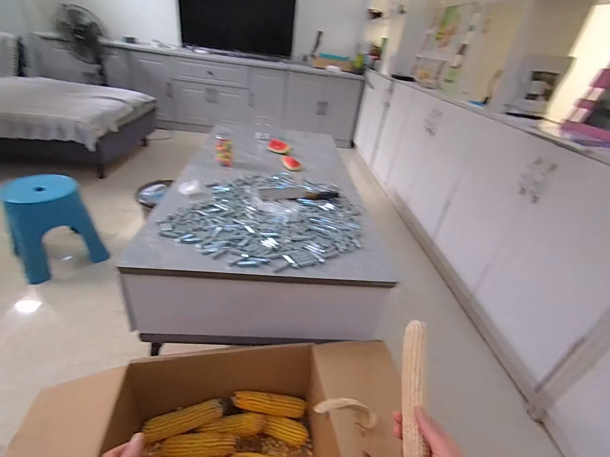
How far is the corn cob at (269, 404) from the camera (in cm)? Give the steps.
Opposite edges: (231, 398), (306, 409)
Actual span ≈ 21.0 cm
Span in pixels = sqrt((306 - 231)^2 + (409 - 398)^2) = 76 px
Focal length ≈ 310 px
Depth = focal length * actual span / span in pixels = 310 * 21.0 / 76 = 85.7 cm
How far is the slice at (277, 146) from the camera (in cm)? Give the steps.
Opposite edges: (267, 141), (290, 151)
Actual span ≈ 12.1 cm
Span in pixels = sqrt((290 - 267)^2 + (151 - 141)^2) = 25 px
Depth = focal length * actual span / span in pixels = 310 * 12.1 / 25 = 150.0 cm
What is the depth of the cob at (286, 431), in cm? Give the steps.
Opposite edges: (264, 424), (308, 437)
Actual span ≈ 12.5 cm
Span in pixels = sqrt((308 - 264)^2 + (437 - 424)^2) = 46 px
Depth = focal length * actual span / span in pixels = 310 * 12.5 / 46 = 84.2 cm
